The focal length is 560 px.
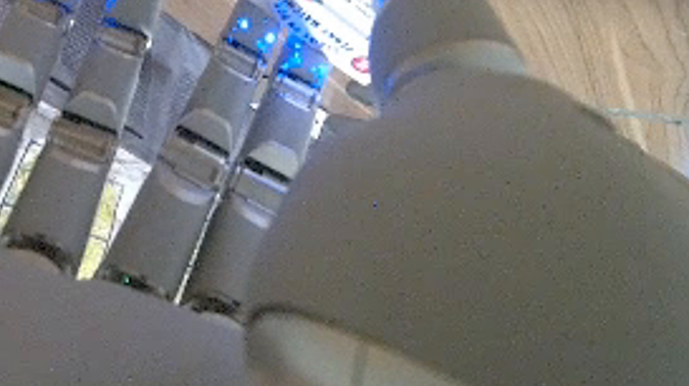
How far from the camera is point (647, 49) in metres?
0.49

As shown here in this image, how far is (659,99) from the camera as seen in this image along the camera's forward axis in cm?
57.0

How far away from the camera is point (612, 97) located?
592mm

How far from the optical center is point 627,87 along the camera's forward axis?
566mm

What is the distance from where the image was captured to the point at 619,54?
510 mm
